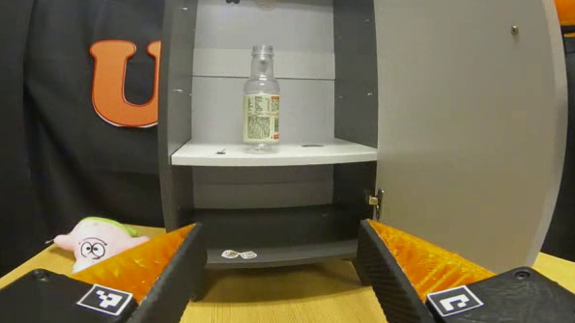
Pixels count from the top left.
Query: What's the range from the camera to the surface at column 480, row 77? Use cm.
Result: Depth: 26.3 cm.
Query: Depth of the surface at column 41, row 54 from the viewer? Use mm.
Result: That's 685 mm.
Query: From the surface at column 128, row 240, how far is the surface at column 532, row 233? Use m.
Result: About 0.702 m, straight-line.
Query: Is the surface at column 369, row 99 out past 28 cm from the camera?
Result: Yes.
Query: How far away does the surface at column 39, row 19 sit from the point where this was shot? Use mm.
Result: Estimated at 651 mm.
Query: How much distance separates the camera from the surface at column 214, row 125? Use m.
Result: Looks like 0.691 m.
